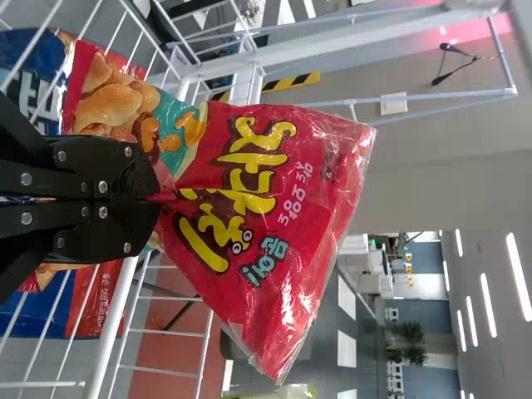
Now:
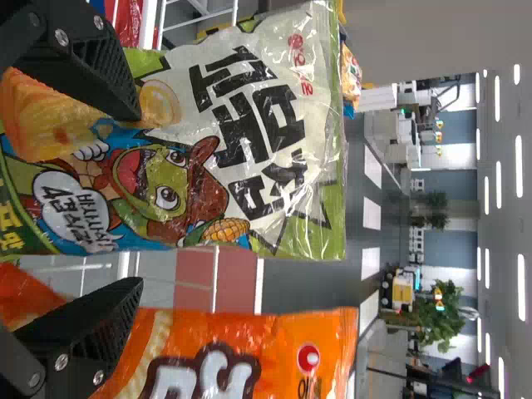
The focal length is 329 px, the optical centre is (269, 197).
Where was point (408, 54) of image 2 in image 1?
[377, 213]
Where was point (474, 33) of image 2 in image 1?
[433, 203]
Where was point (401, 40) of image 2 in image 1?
[370, 202]
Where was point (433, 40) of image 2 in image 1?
[398, 204]
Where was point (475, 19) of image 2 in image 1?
[432, 193]
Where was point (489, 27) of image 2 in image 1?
[445, 200]
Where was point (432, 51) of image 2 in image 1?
[398, 213]
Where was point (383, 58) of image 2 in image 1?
[354, 214]
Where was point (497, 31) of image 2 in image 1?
[452, 203]
